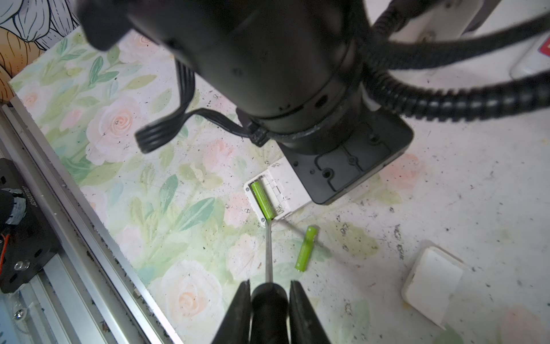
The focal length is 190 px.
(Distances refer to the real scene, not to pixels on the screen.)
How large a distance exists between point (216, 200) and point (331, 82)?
0.645 ft

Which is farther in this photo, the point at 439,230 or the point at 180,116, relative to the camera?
the point at 439,230

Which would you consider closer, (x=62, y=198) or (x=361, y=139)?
(x=361, y=139)

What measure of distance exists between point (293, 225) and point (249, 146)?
111 millimetres

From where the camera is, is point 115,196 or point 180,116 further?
point 115,196

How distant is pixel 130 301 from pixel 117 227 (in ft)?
0.280

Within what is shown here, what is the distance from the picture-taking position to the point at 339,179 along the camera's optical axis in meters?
0.119

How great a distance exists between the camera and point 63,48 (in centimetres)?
39.0

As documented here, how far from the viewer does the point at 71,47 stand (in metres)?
0.388

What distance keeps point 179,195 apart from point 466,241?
1.032 feet

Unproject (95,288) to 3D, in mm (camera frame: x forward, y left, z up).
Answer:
(223, 202, -115)

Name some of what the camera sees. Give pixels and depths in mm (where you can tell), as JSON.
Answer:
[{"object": "remote", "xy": [285, 184], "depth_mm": 202}, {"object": "desk", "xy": [447, 149], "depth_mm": 218}, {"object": "lid", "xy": [431, 283], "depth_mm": 177}, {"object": "screwdriver", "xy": [269, 253]}]

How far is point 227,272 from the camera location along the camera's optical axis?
208 mm

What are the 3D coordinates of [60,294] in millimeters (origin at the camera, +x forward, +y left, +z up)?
(228, 250, -124)

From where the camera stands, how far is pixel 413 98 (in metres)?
0.070

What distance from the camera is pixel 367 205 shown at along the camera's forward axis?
8.27 inches

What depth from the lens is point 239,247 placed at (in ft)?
0.704

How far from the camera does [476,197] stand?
19.8 centimetres
